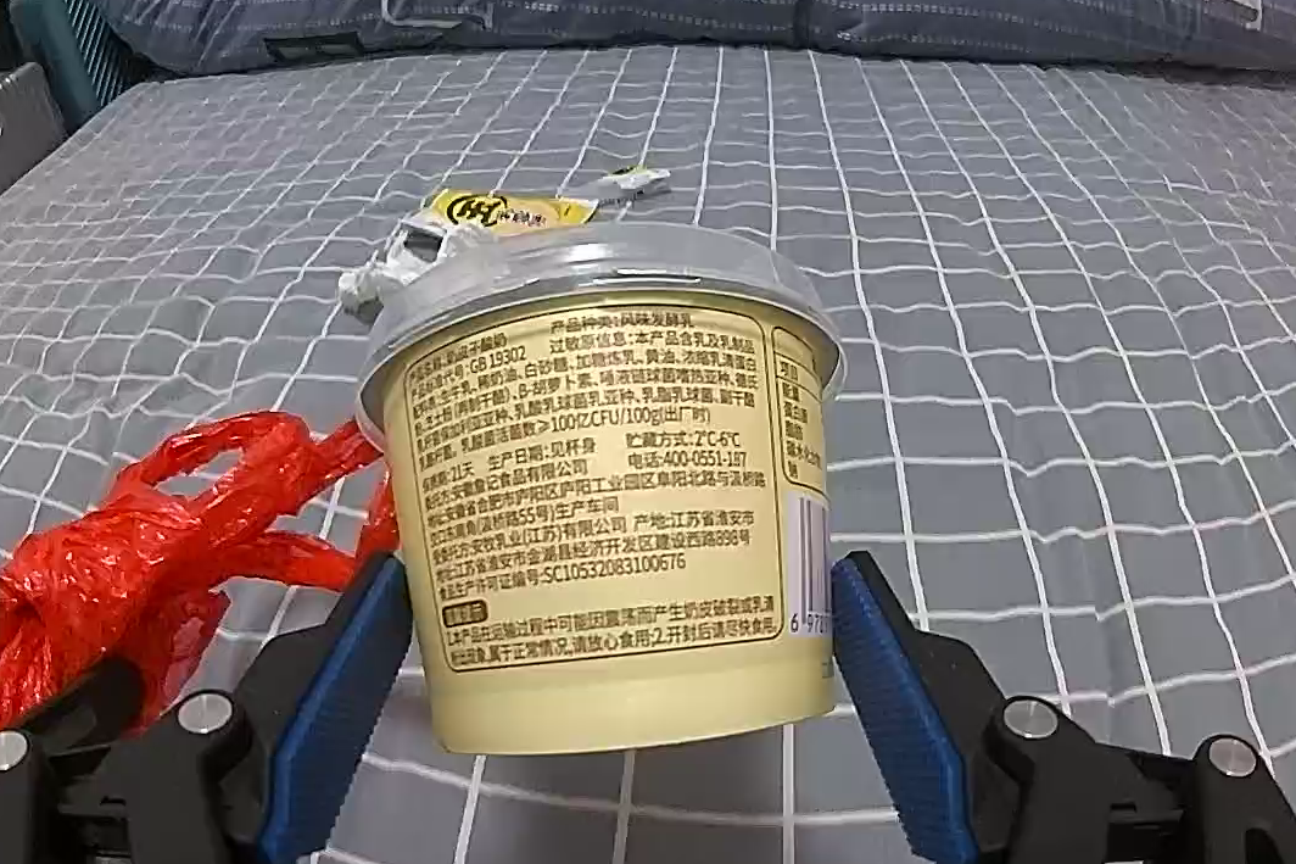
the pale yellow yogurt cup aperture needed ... 2.6 inches.
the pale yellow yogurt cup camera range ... 3.7 inches.
